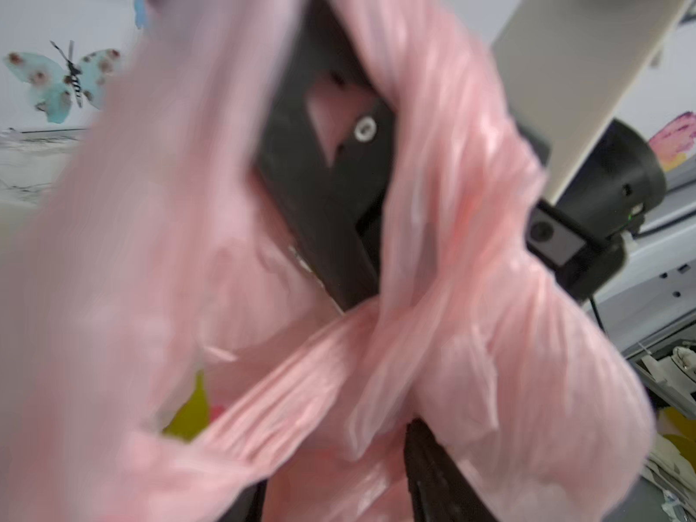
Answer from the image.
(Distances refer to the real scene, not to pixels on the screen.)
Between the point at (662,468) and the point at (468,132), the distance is 1017 millimetres.
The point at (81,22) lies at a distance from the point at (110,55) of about 51 millimetres.
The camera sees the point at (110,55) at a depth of 442 millimetres.
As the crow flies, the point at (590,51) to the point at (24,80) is 597 millimetres.
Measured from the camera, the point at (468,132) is 49 millimetres away.
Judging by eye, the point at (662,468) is 671 millimetres from the camera.
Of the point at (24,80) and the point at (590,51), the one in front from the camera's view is the point at (590,51).
